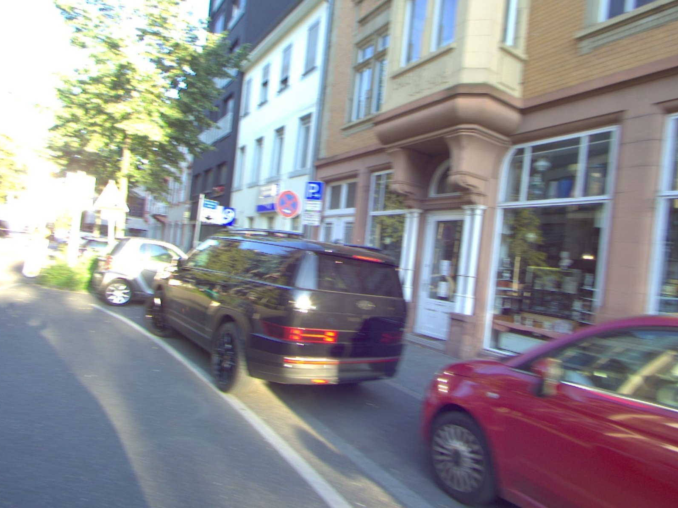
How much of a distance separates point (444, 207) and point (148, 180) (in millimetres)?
10042

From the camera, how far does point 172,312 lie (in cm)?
598

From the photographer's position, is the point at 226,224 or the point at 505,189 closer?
the point at 505,189

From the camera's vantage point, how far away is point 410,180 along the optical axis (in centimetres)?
893

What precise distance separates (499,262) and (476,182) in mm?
1553

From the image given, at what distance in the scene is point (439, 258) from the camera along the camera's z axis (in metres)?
9.39

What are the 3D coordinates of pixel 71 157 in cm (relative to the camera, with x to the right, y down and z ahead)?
(-1227, -426, 1915)

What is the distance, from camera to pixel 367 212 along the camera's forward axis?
11.3 metres

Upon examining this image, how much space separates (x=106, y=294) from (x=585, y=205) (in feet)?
30.8

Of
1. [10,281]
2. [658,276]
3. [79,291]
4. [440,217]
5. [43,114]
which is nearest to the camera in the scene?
[658,276]

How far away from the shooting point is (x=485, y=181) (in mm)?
7742

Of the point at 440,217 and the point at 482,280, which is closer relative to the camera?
the point at 482,280

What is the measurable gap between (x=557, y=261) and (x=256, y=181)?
1246 centimetres

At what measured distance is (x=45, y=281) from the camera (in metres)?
11.5

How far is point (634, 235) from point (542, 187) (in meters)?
1.87

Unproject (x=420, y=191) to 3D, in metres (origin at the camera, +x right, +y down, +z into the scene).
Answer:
(1.75, -1.31, 9.12)

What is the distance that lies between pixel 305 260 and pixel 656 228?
4.97 meters

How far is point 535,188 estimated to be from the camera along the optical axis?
7500 mm

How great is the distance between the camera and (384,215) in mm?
10754

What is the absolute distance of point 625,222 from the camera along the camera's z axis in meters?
5.93

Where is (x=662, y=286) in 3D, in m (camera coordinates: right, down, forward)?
(4.55, 0.44, 5.92)

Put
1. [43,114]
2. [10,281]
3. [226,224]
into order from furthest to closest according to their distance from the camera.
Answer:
[226,224] > [43,114] > [10,281]

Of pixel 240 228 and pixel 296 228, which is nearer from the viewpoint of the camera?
pixel 296 228
